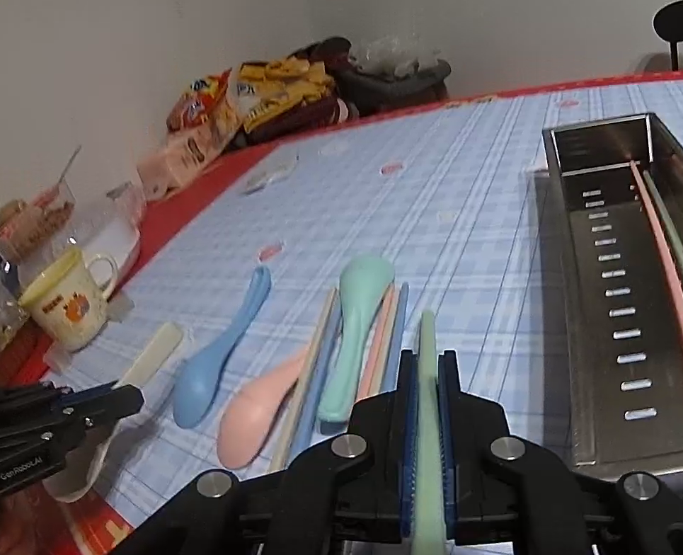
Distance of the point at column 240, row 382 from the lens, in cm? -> 28.4 cm
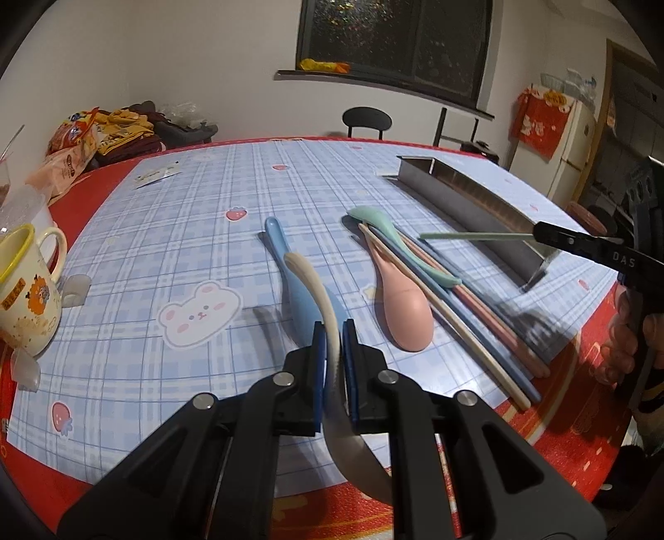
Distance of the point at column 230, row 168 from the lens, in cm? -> 38.9 cm
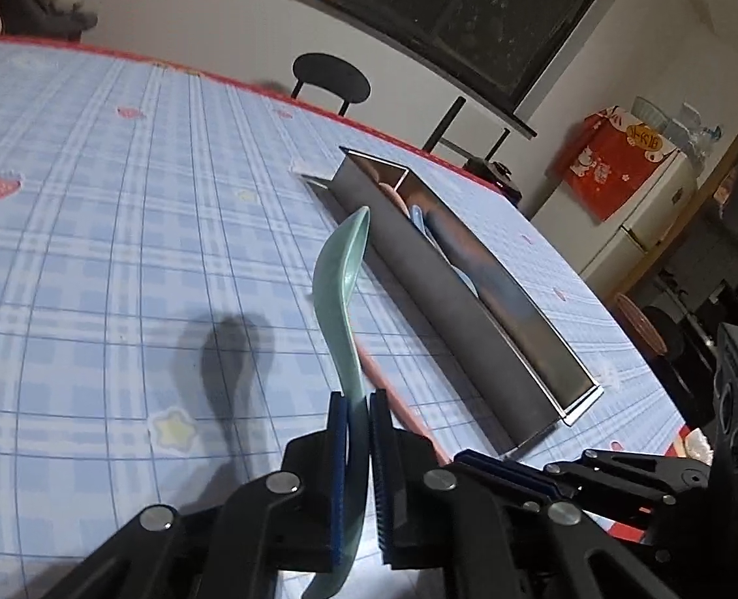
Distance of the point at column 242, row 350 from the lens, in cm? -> 17.8 cm
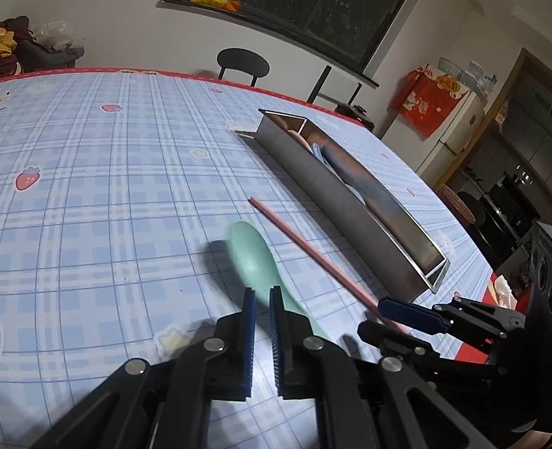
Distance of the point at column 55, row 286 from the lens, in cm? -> 9.7 cm
